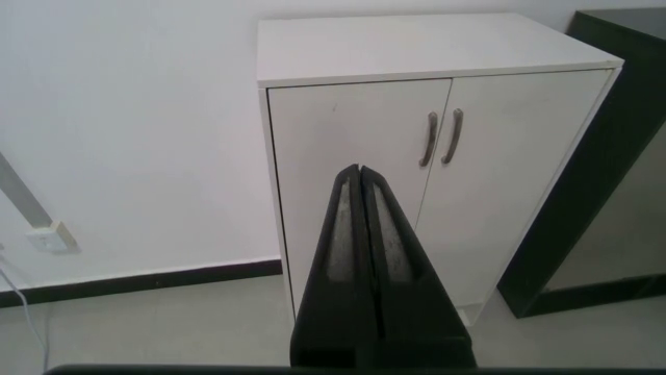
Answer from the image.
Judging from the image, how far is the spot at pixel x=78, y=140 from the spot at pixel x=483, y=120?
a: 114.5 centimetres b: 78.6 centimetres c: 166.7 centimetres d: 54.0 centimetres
b
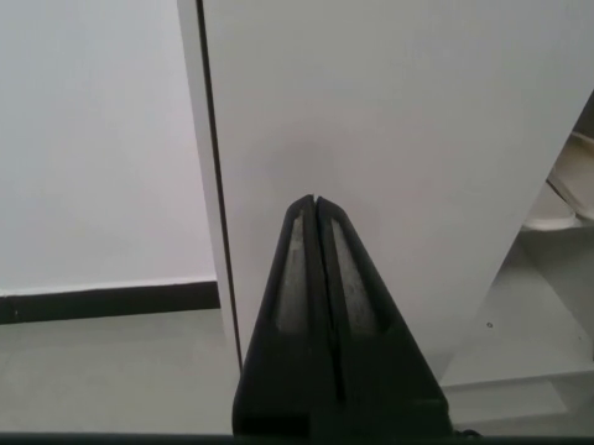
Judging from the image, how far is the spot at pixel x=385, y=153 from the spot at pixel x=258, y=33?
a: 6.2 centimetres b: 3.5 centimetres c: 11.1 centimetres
c
